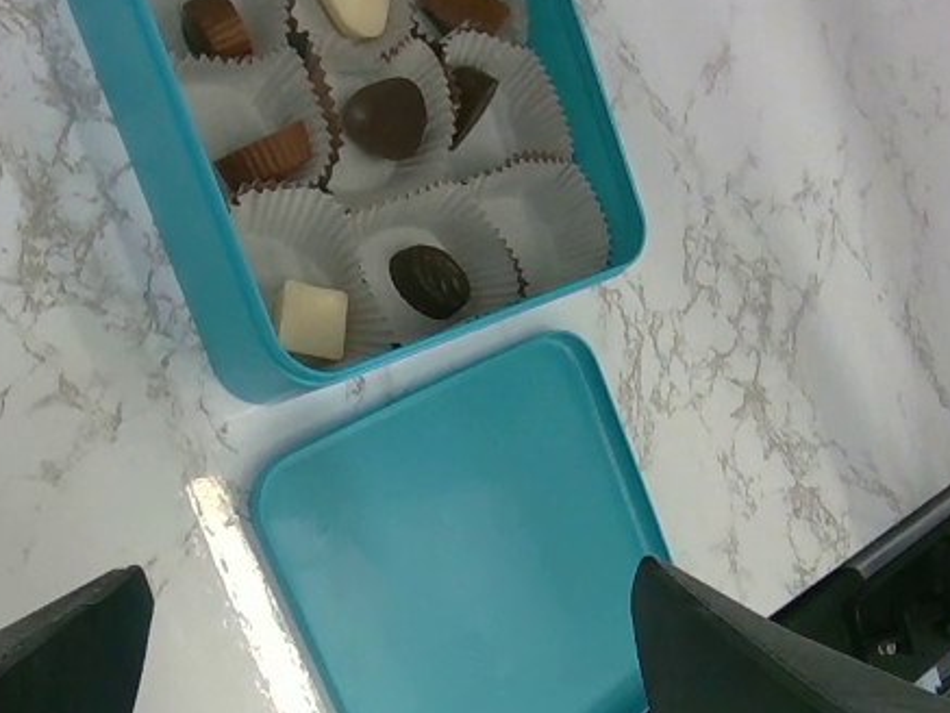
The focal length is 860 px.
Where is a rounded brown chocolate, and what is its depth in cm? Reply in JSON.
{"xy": [429, 277], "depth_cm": 36.1}
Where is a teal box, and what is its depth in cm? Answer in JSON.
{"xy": [109, 5], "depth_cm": 27.8}
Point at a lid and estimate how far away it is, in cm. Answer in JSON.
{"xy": [457, 542], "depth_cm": 37.6}
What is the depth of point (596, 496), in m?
0.42
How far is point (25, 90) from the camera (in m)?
0.30
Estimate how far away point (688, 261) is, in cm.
45.7
